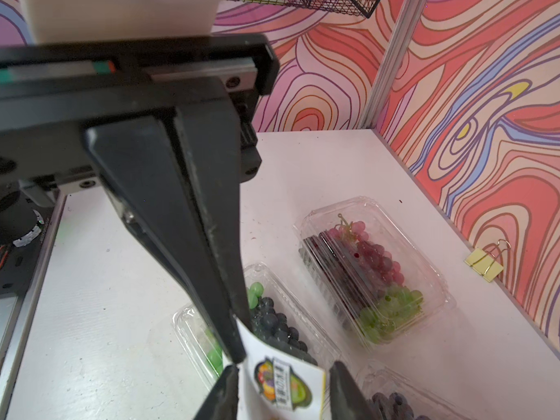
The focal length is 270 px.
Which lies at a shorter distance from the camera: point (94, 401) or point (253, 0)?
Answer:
point (94, 401)
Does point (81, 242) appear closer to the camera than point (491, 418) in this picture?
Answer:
no
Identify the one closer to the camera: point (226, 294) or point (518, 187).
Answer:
point (226, 294)
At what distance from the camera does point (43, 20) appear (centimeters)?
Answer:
7.8 cm
